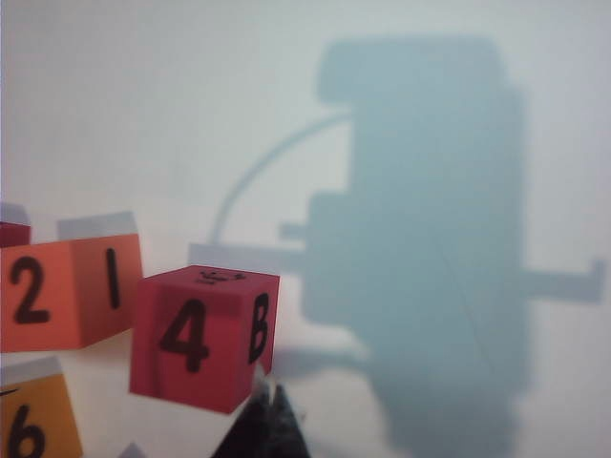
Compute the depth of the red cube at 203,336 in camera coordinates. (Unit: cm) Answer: 18.1 cm
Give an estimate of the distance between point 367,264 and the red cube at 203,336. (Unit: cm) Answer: 8.5 cm
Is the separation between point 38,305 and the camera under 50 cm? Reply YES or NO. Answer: YES
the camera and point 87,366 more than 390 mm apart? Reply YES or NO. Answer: NO
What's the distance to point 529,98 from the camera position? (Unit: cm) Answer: 19.7 cm
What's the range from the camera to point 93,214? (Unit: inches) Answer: 9.9 in
